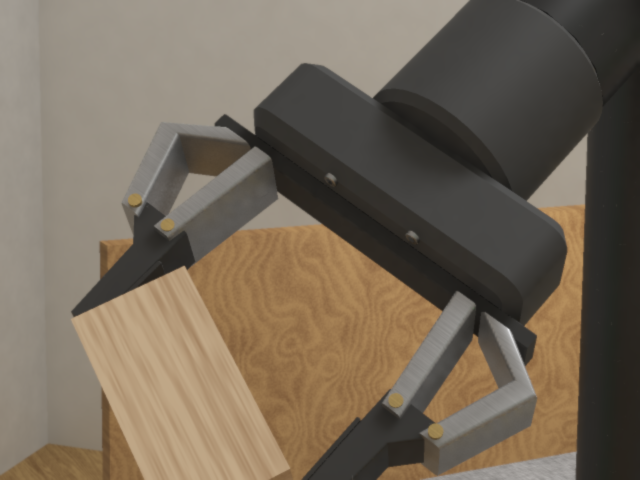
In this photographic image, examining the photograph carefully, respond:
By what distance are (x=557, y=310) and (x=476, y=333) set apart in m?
0.81

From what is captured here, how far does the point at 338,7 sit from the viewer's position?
10.964 feet

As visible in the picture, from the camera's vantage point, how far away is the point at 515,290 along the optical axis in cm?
39.7

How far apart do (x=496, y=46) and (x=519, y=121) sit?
27 millimetres

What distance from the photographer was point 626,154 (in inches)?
24.43

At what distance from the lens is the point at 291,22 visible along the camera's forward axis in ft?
11.11

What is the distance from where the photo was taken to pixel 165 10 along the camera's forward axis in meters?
3.49

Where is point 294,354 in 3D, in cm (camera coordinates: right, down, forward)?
(-2.1, 9.6, 108.6)

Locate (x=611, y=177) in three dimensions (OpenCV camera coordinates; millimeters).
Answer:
(141, -30, 628)

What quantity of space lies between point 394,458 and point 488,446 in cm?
3.0

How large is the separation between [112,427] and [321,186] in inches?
25.13

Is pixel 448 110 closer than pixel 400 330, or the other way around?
pixel 448 110

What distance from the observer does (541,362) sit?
1.21 meters

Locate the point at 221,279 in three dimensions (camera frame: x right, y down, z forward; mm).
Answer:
(-79, 32, 1042)

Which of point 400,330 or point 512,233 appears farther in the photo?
point 400,330

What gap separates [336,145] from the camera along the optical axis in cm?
42.3

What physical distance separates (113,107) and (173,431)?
3287mm

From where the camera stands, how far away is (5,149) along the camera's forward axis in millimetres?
3495

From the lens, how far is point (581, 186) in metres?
3.24
